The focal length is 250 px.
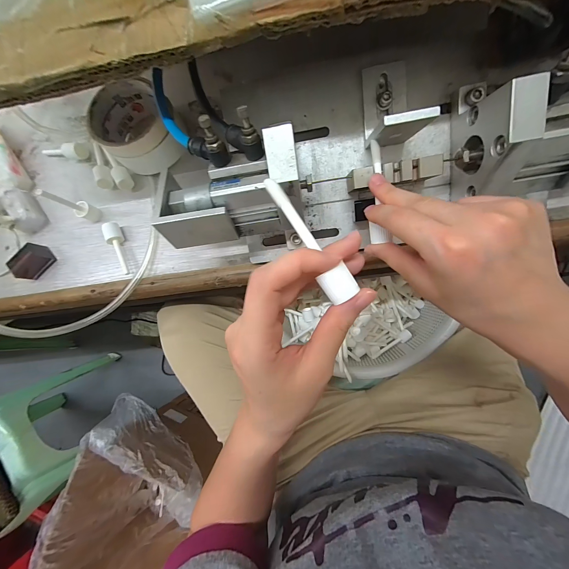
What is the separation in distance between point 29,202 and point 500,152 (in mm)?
481

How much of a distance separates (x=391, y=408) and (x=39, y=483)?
90.2 cm

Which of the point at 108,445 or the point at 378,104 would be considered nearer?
the point at 378,104

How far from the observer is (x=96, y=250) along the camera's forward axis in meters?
0.31

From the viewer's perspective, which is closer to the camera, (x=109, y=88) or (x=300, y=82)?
(x=300, y=82)

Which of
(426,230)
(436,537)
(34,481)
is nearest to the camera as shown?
(426,230)

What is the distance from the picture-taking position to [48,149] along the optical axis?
13.01 inches

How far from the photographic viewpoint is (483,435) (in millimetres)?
328

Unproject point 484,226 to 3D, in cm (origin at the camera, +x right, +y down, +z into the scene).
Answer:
(10.4, -3.0, 12.9)

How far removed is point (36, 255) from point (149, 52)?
281 millimetres

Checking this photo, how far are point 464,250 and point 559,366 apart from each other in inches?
4.06

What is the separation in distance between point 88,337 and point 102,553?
29.23 inches

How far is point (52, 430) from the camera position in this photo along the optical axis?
103.0 cm

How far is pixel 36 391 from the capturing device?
2.314 ft

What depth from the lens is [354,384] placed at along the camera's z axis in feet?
1.55

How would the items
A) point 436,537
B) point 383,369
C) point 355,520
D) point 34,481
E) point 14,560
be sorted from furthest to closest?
point 14,560 > point 34,481 > point 383,369 > point 355,520 > point 436,537

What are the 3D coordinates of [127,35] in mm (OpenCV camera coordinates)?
(-97, -154, 155)

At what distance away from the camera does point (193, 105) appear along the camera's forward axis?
30.4cm

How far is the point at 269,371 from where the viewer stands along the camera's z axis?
13.2 cm

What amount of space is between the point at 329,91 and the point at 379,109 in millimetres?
47

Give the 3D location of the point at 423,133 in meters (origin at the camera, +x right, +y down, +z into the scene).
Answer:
(0.123, -0.134, 0.221)

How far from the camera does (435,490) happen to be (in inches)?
7.76

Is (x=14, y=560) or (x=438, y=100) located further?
(x=14, y=560)
